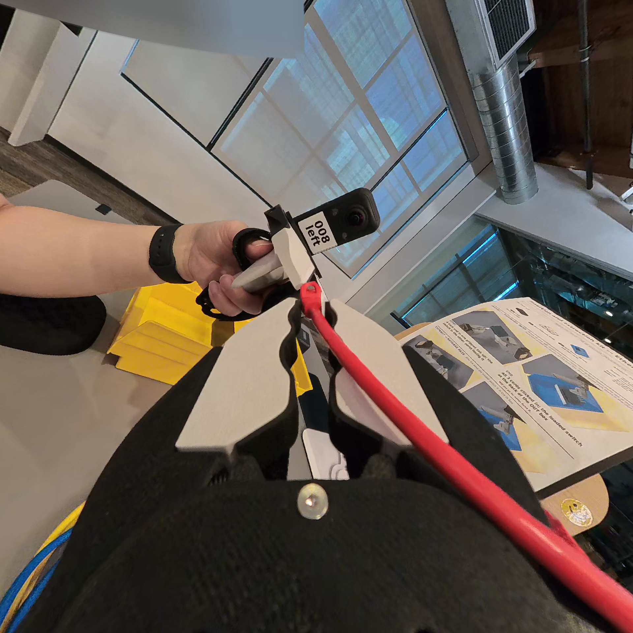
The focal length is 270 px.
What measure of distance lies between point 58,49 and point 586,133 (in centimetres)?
375.9

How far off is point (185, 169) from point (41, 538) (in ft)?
9.311

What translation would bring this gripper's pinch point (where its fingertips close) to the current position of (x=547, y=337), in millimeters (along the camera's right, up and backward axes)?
(395, -43, -307)

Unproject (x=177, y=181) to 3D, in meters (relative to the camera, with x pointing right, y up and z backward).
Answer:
(-1.277, 1.241, -2.441)

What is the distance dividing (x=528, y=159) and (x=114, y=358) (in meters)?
3.602

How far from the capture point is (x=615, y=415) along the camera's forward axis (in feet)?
1.117

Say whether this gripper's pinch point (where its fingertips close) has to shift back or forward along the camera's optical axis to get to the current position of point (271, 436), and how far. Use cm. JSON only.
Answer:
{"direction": "back", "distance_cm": 7.6}

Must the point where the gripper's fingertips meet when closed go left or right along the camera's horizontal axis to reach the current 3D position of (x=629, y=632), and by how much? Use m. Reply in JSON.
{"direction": "right", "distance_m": 0.046}

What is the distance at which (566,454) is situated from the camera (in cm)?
32.3

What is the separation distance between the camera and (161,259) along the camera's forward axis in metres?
0.272

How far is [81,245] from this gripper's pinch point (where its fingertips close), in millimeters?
279

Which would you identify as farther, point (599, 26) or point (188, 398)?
point (599, 26)

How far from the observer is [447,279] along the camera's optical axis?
4.423 m

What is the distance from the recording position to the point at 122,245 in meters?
0.278

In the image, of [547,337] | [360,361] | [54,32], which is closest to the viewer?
[360,361]

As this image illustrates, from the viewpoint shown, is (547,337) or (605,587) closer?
(605,587)

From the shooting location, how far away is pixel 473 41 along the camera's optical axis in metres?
1.886

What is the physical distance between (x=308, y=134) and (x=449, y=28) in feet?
4.873

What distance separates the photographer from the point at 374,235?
3526 millimetres

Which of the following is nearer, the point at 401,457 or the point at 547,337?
the point at 401,457

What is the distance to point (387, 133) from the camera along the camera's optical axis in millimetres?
2829

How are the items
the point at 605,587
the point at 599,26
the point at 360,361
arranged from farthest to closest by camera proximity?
1. the point at 599,26
2. the point at 360,361
3. the point at 605,587

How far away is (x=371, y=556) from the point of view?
43 mm

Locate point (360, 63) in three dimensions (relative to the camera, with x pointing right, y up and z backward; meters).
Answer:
(0.399, 2.293, -2.406)

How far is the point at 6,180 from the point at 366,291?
3.347 m

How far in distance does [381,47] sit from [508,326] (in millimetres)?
3096

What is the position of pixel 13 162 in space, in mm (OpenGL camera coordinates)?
(-1843, 940, -1616)
